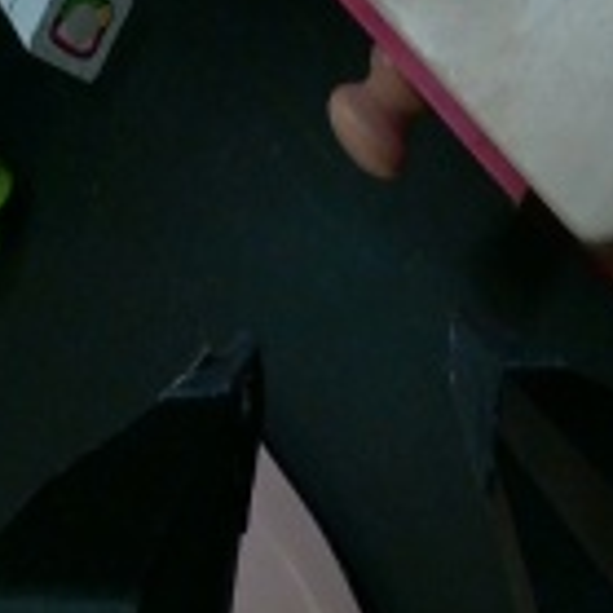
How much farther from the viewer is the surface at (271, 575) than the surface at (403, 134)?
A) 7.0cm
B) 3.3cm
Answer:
A
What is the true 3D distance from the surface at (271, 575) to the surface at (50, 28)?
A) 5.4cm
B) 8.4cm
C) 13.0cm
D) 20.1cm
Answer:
D
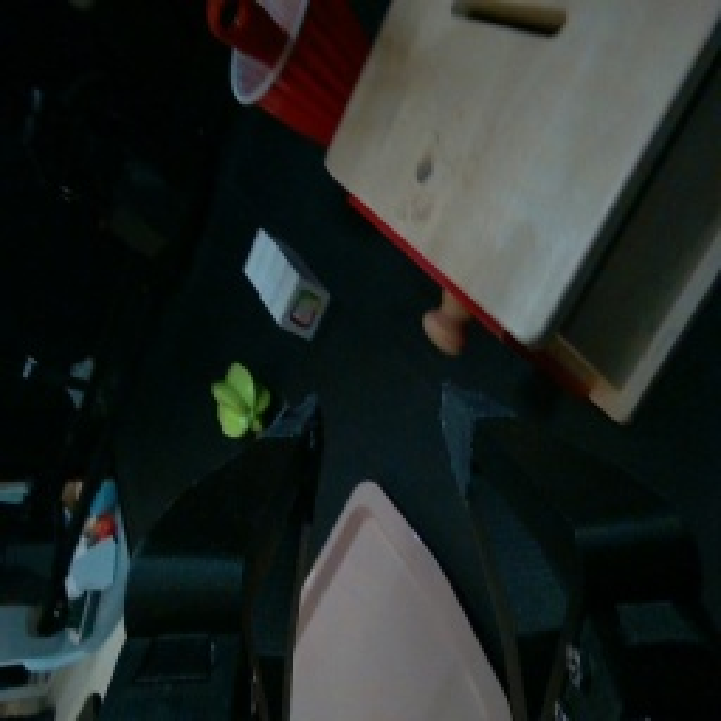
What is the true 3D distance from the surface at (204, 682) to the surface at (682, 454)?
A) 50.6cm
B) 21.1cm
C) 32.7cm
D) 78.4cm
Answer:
B
